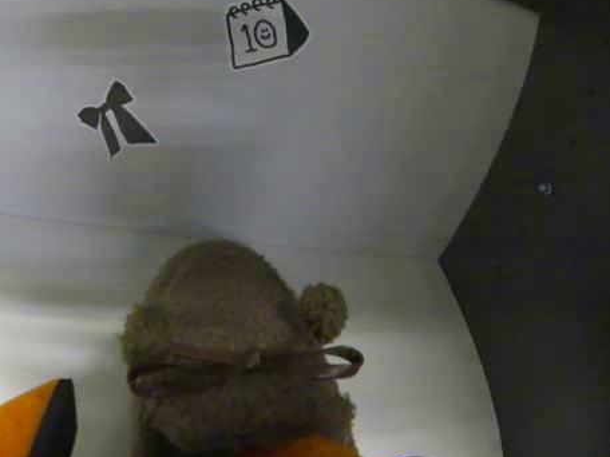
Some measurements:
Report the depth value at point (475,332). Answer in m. 0.26
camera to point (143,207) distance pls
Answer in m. 0.25
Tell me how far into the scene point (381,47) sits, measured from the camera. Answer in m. 0.21
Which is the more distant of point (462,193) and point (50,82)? point (462,193)
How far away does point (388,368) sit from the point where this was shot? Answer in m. 0.23
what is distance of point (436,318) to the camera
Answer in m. 0.28
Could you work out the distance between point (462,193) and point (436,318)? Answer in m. 0.09
